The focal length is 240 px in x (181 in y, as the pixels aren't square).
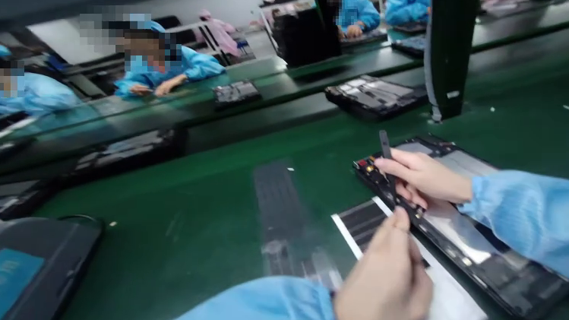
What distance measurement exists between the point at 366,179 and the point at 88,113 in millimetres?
1833

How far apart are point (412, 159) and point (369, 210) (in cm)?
11.1

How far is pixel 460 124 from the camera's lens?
1.269 ft

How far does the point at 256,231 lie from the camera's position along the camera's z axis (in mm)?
364

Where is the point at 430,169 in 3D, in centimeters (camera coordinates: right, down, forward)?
(16.3, 1.5, 25.1)

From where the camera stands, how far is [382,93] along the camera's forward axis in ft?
1.724

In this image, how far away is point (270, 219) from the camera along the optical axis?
14.65 inches

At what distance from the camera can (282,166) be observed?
0.453m

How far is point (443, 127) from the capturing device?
394mm

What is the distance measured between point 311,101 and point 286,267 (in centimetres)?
53.0

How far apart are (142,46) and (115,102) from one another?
0.767 m

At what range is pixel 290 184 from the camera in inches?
16.19

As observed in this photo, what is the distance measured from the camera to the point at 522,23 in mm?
1211

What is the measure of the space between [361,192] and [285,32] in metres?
0.888

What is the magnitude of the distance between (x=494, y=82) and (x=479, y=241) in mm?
528

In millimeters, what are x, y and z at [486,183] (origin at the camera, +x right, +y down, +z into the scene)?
(198, 32, 215)

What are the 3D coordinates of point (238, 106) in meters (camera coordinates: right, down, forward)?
(-0.142, -0.226, 0.755)

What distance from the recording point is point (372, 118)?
1.558ft
